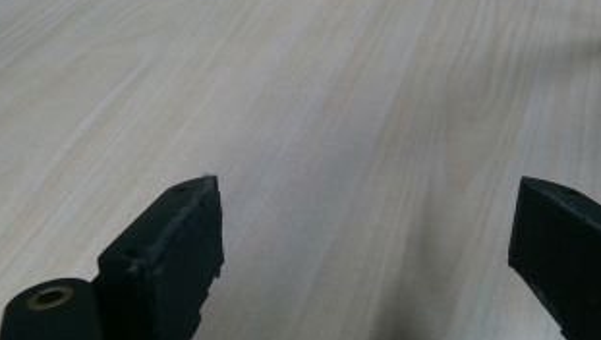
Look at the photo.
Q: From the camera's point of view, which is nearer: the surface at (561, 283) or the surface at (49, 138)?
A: The surface at (561, 283).
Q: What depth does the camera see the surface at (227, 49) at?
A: 21.6 cm.
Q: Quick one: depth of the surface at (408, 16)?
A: 22.6 cm.
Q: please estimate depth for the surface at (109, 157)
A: 18.0 cm.
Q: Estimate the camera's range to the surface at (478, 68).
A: 20.0 cm.
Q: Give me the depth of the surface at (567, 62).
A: 20.0 cm.
